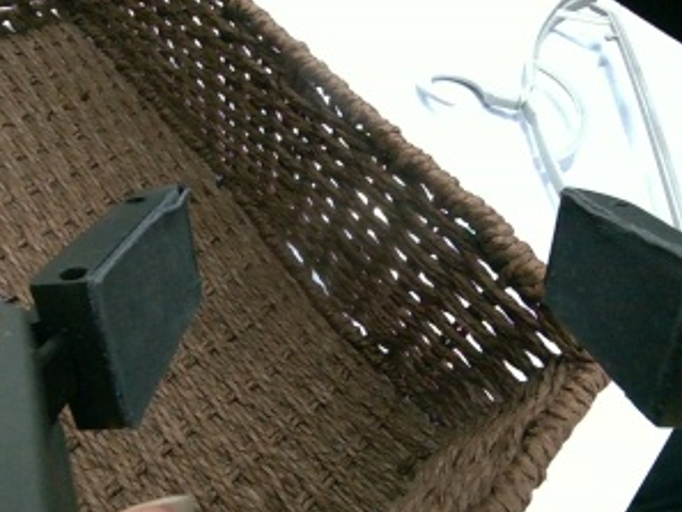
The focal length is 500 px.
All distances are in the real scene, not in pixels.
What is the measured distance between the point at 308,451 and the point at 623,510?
0.155m

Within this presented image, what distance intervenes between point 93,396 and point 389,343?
0.558ft

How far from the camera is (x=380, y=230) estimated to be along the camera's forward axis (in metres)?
0.199

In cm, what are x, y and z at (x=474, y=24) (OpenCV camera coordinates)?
(12.4, -21.5, 46.4)

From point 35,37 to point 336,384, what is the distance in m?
0.288

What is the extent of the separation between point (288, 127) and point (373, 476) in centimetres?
15.7

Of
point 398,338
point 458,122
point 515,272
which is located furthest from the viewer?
point 458,122

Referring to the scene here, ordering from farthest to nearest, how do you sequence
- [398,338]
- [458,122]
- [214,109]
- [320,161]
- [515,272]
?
[458,122], [214,109], [398,338], [320,161], [515,272]

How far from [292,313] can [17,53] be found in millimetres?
239

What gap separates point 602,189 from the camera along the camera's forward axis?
374mm

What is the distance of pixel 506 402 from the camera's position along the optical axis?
0.181 m

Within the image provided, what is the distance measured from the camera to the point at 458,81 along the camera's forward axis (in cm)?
40.5

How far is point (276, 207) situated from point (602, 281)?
18.6 cm

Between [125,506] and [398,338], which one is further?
[398,338]

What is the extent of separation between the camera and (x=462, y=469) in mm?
161

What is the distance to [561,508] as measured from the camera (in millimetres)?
229

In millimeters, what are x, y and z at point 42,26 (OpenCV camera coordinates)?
(-194, -149, 325)

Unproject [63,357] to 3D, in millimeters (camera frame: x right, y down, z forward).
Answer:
(-41, 15, 74)

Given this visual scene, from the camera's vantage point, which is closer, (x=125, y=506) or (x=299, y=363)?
(x=125, y=506)

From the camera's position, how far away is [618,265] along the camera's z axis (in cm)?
8.7

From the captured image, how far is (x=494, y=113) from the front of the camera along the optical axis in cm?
39.4

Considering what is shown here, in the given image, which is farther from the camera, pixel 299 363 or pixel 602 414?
pixel 602 414

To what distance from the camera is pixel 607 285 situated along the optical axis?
9.0 centimetres
